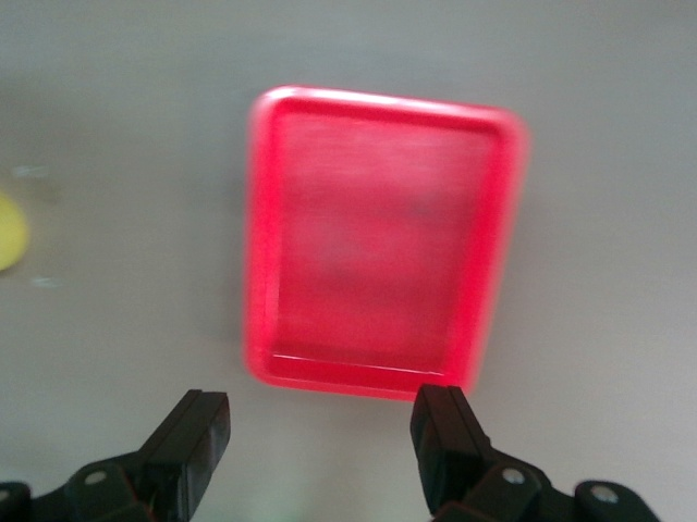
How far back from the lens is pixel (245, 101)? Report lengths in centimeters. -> 43 centimeters.
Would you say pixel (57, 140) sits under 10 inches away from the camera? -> No.
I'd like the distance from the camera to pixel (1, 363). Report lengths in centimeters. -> 54 centimeters.
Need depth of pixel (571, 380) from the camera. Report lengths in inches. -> 20 inches.
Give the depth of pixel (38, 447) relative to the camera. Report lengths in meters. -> 0.58 meters.
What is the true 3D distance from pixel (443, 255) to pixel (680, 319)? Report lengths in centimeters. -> 29 centimeters.
